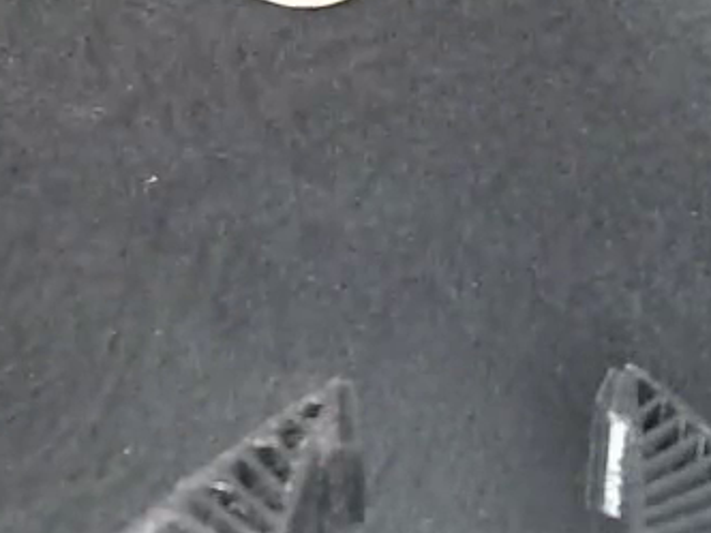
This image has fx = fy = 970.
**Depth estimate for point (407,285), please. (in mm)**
187 mm

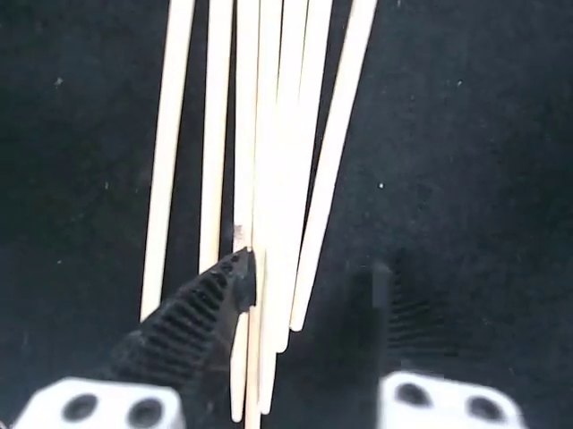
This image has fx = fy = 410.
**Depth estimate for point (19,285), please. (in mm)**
137 mm

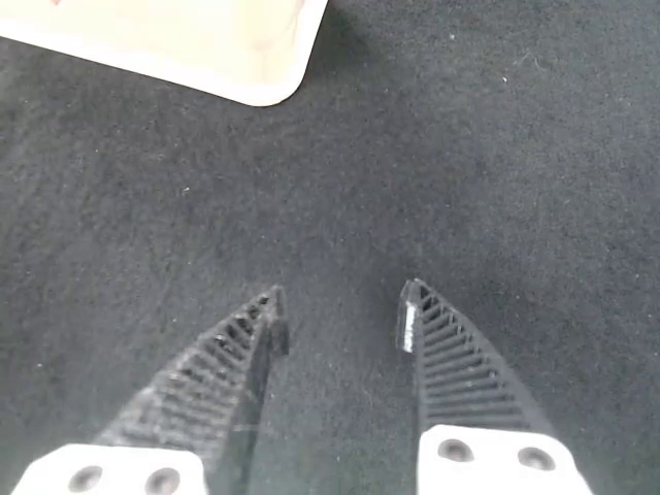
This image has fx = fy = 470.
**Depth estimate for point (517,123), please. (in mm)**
197 mm

